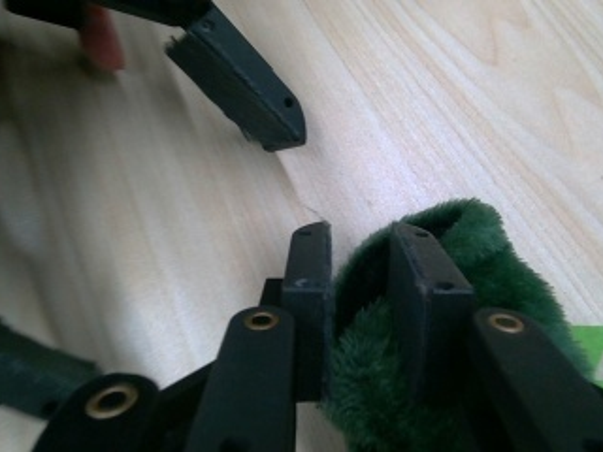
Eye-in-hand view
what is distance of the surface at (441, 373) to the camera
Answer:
6.9 centimeters
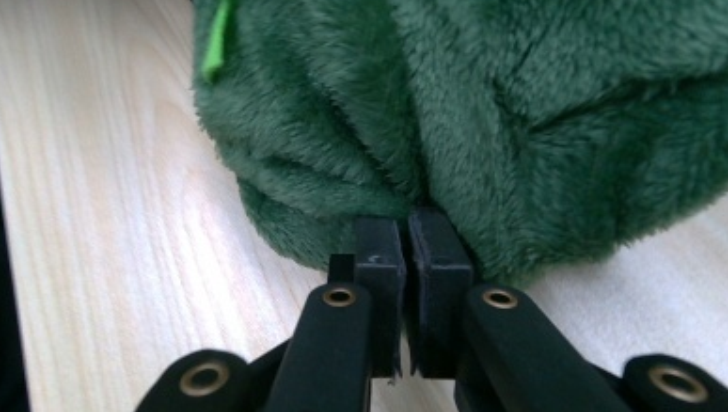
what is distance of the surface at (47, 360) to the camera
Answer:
12.4 centimeters
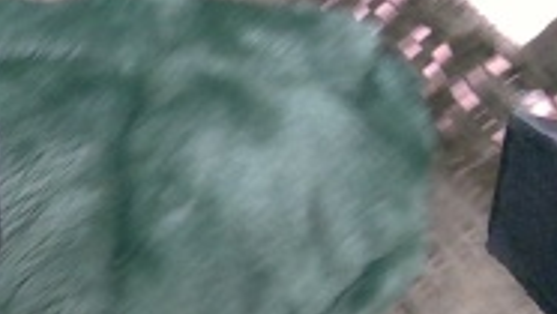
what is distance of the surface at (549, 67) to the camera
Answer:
16.4 centimeters
